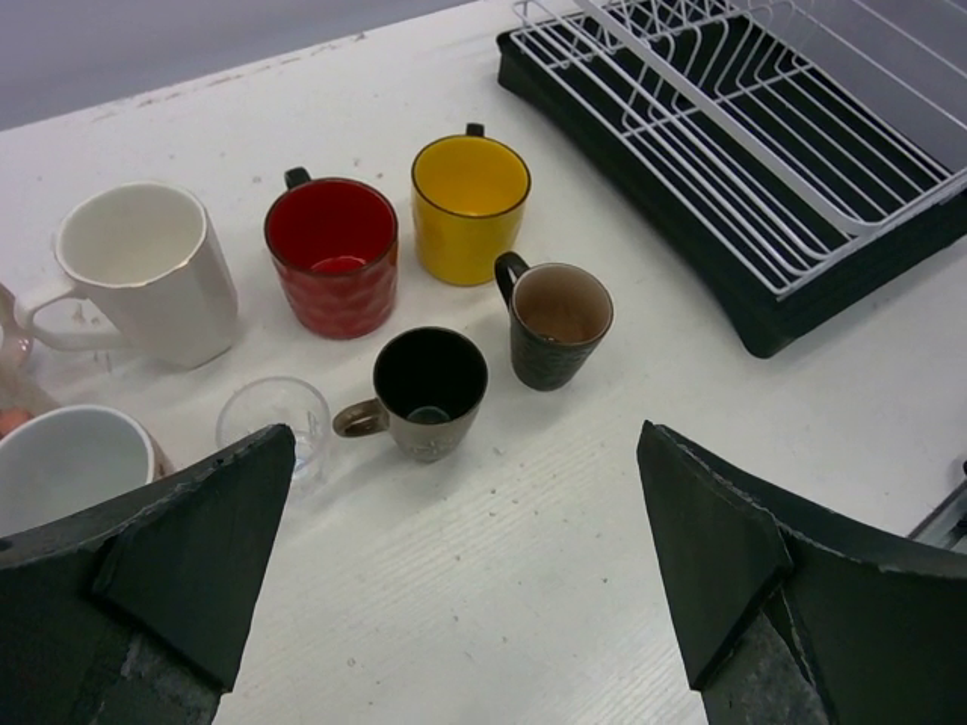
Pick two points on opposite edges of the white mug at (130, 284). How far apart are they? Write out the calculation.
Actual span ≈ 10.7 cm
Edges: (122, 346), (145, 181)
Apparent span = √((145 − 122)² + (346 − 181)²) = 167 px
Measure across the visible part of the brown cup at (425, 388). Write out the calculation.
Actual span ≈ 7.3 cm
Edges: (393, 436), (463, 335)
Apparent span = √((463 − 393)² + (436 − 335)²) = 123 px
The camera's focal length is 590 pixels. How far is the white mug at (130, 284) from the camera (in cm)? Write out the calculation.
Distance = focal length × actual span ÷ apparent span = 590 × 10.7 ÷ 167 = 37.8 cm
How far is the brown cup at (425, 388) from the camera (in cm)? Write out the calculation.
Distance = focal length × actual span ÷ apparent span = 590 × 7.3 ÷ 123 = 35.0 cm
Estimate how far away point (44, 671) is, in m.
0.065
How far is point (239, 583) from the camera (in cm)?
11.6
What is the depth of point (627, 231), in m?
0.536
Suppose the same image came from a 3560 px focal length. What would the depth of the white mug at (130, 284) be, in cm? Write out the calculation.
Distance = focal length × actual span ÷ apparent span = 3560 × 10.7 ÷ 167 = 228.1 cm
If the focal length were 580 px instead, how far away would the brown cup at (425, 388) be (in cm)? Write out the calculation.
Distance = focal length × actual span ÷ apparent span = 580 × 7.3 ÷ 123 = 34.4 cm
